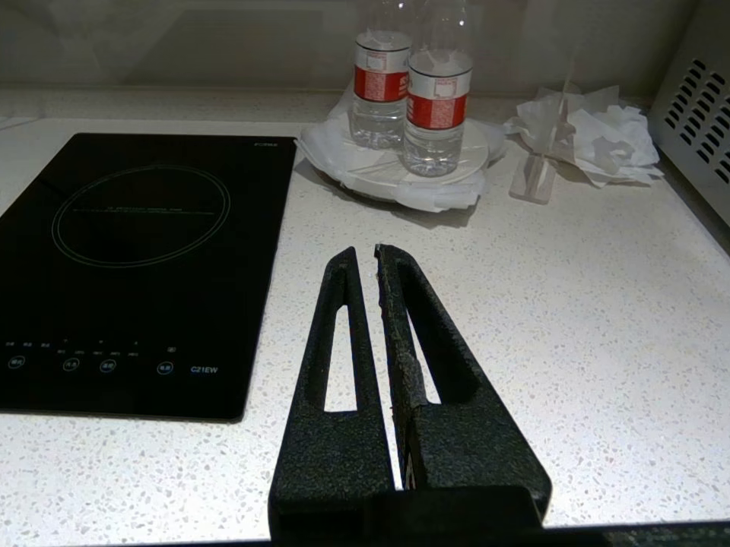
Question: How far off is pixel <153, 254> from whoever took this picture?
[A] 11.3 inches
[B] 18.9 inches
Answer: [B] 18.9 inches

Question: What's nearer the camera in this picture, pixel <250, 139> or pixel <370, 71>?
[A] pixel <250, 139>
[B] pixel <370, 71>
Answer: [B] pixel <370, 71>

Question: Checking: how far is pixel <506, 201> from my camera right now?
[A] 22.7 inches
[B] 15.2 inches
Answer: [A] 22.7 inches

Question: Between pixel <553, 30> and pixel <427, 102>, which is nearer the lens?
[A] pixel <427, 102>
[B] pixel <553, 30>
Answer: [A] pixel <427, 102>

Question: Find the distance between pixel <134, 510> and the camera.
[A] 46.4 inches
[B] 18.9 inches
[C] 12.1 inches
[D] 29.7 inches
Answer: [C] 12.1 inches

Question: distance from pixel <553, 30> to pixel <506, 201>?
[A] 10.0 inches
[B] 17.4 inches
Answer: [A] 10.0 inches

